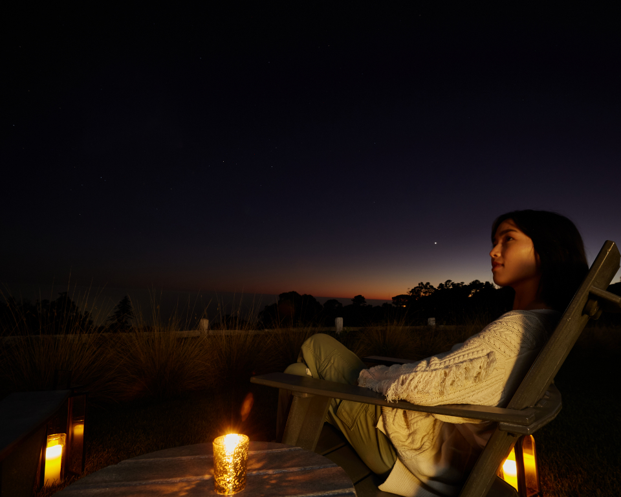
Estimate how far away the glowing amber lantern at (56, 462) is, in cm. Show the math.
Opposite edges: (55, 433), (52, 484)
Real size ~ 28.8 cm
Size in the image = sqrt((55 - 52)**2 + (484 - 433)**2) = 51 px
Focal length ~ 320 px
Depth = focal length * real size / size in the image = 320 * 28.8 / 51 = 180.7 cm
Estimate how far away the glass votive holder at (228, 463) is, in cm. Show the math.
Opposite edges: (231, 433), (231, 494)
Real size ~ 15.5 cm
Size in the image = 494 - 433 = 61 px
Depth = focal length * real size / size in the image = 320 * 15.5 / 61 = 81.3 cm
